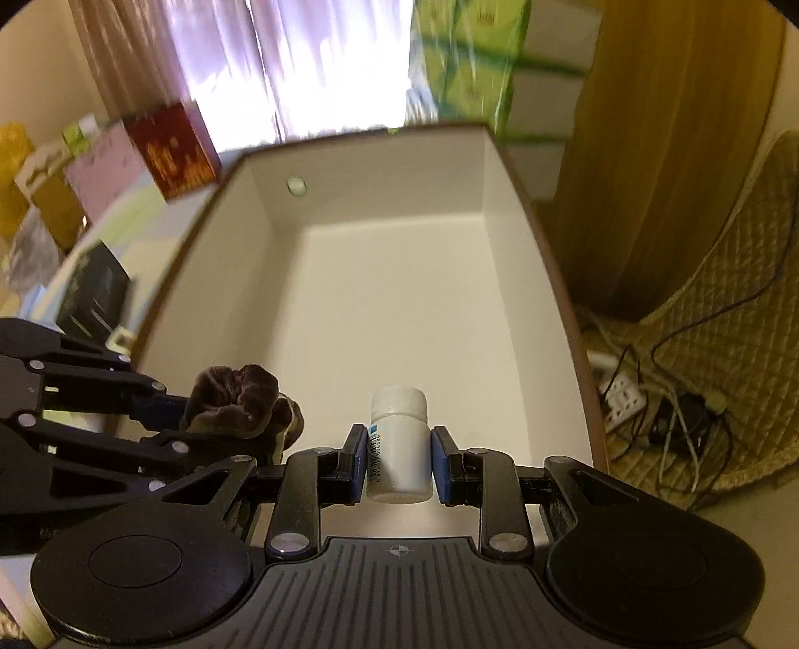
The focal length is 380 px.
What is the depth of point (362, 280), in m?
0.348
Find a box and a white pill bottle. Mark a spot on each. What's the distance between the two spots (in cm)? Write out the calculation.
Box: at (173, 143), depth ≈ 43.3 cm
White pill bottle: at (400, 472), depth ≈ 12.4 cm
Offset across the image ≈ 49.3 cm
Depth offset = 43.3 - 12.4 = 30.9 cm
Straight-line distance = √(offset across the image² + depth offset²) = √(49.3² + 30.9²) = 58.2 cm
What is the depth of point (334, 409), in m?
0.277
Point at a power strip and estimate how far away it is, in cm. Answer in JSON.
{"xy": [625, 400], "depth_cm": 54.1}
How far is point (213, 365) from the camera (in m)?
0.268
